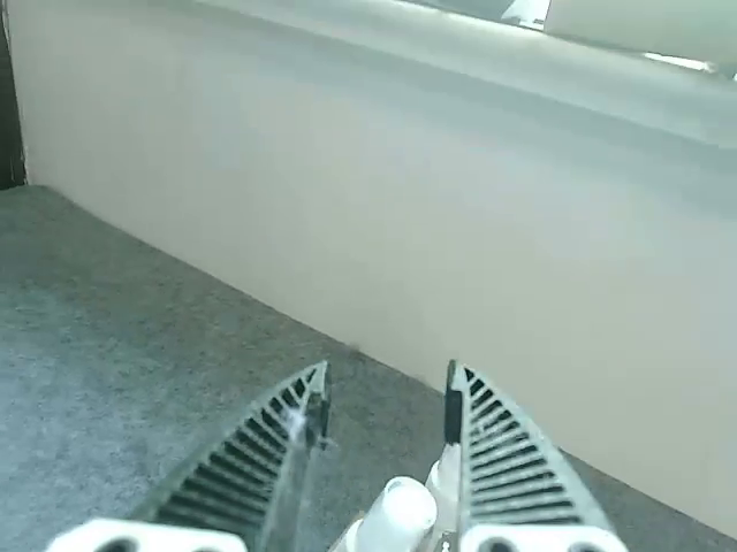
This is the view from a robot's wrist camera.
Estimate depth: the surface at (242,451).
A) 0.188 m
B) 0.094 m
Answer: B) 0.094 m
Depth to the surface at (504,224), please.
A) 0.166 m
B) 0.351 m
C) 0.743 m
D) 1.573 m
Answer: B) 0.351 m
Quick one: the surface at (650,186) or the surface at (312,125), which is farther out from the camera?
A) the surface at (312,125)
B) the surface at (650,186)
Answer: A) the surface at (312,125)
